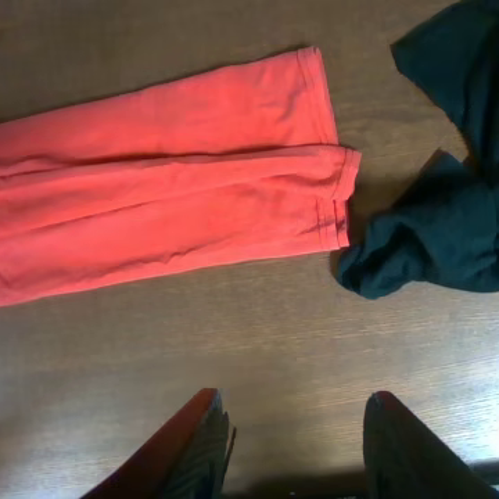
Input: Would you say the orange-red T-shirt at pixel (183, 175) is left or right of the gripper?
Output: I'm going with left.
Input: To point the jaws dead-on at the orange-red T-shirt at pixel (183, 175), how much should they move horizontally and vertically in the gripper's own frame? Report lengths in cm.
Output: It's 9.8 cm to the left and 3.5 cm down in the gripper's frame.
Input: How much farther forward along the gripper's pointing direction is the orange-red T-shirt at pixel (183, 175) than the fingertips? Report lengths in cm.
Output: Something like 31.4 cm.
